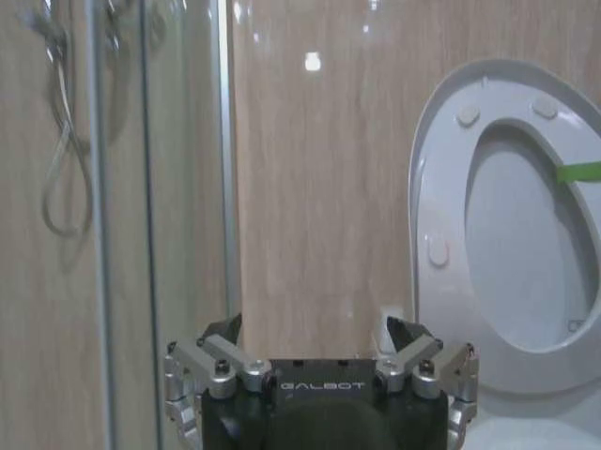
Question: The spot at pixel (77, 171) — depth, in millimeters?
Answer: It's roughly 887mm from the lens.

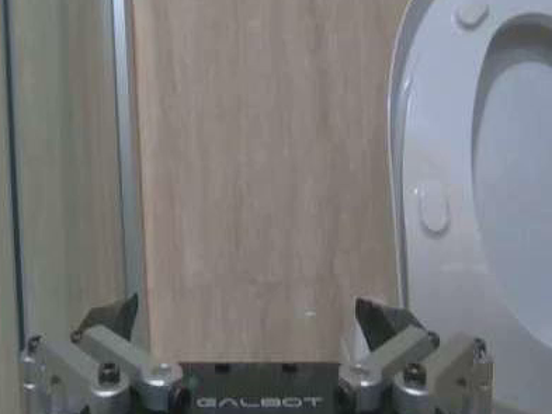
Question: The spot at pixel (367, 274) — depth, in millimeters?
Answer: It's roughly 828mm from the lens.

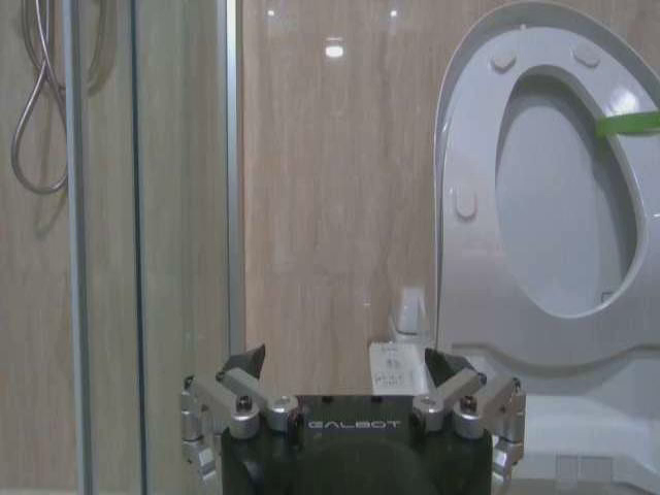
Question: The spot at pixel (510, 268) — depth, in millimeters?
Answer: It's roughly 461mm from the lens.

